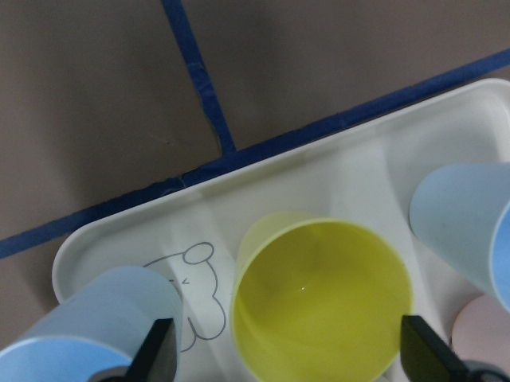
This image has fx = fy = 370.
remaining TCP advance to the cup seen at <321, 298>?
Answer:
5.1 cm
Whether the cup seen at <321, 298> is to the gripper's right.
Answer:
Yes
